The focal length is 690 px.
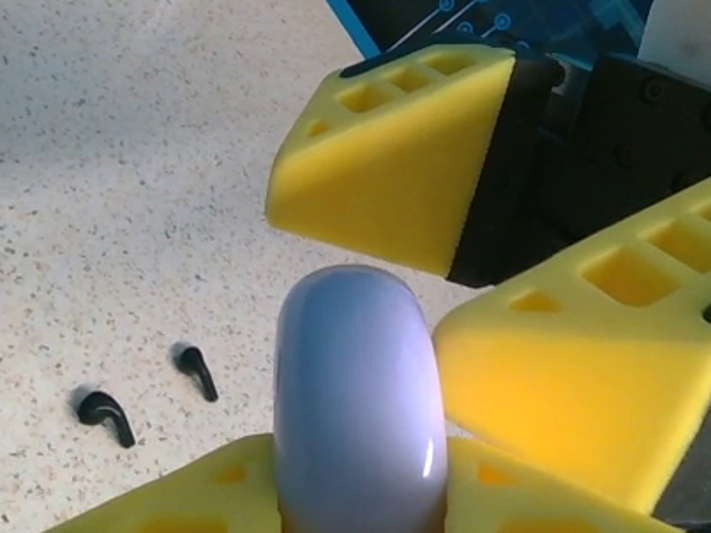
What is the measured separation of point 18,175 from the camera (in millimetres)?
358

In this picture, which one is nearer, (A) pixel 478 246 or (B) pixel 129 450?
(A) pixel 478 246

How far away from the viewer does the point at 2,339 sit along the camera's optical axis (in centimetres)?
31.3

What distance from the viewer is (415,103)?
142mm

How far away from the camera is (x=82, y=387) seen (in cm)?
33.0

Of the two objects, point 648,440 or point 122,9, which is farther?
point 122,9

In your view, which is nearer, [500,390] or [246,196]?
[500,390]

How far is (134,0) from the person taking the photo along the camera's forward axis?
49.6 cm

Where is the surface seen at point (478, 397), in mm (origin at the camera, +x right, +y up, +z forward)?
(17, -18, 95)

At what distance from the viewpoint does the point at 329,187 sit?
0.462 feet

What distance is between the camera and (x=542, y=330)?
0.090 m

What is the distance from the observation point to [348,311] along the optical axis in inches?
3.17

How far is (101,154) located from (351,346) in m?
0.369

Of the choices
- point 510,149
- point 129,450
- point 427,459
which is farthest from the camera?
point 129,450

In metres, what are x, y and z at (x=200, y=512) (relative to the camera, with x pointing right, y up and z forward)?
(-0.016, -0.025, 0.072)

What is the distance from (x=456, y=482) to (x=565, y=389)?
23 mm

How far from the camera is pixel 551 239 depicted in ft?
0.563

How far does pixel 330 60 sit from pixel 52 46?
31.9 centimetres

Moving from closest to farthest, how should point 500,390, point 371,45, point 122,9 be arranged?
point 500,390 → point 122,9 → point 371,45

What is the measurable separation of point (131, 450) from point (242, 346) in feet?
0.331

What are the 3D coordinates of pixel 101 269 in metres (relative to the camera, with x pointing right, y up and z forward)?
(-0.137, -0.001, 0.369)

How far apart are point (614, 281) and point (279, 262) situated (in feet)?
1.275

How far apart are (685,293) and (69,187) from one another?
354 millimetres
